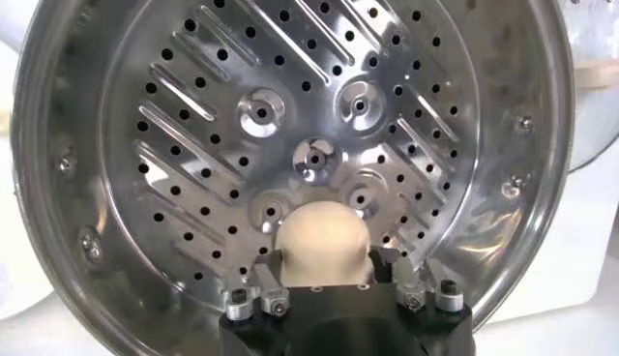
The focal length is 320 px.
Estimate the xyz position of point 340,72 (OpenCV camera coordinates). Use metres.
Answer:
(0.020, -0.079, 0.224)

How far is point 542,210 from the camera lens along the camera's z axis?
8.20 inches

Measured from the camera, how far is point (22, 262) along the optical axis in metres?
0.34

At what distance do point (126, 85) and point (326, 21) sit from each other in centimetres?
13.4

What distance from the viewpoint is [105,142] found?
7.77 inches

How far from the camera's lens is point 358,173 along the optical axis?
0.816 feet

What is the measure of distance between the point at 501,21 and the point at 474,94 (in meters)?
0.06

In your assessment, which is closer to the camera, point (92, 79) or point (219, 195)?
point (92, 79)

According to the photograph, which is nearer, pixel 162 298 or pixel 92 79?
pixel 92 79

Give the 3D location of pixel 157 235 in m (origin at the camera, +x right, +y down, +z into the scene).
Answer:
(-0.111, 0.037, 0.228)

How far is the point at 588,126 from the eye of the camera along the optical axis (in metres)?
0.44

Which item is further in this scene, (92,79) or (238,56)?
(238,56)

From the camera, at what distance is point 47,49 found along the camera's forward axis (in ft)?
0.42

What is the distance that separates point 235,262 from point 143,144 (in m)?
0.11

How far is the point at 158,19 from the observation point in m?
0.19

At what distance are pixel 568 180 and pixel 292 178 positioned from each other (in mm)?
457

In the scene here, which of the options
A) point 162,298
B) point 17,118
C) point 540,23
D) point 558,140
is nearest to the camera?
point 17,118

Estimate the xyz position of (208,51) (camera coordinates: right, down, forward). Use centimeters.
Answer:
(-6.6, -8.4, 20.1)

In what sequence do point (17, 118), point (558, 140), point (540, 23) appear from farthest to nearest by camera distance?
1. point (558, 140)
2. point (540, 23)
3. point (17, 118)

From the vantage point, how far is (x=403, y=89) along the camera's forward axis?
0.24 m

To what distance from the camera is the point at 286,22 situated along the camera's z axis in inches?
8.13

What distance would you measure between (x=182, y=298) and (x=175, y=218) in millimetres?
61

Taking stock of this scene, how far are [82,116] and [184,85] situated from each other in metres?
0.06
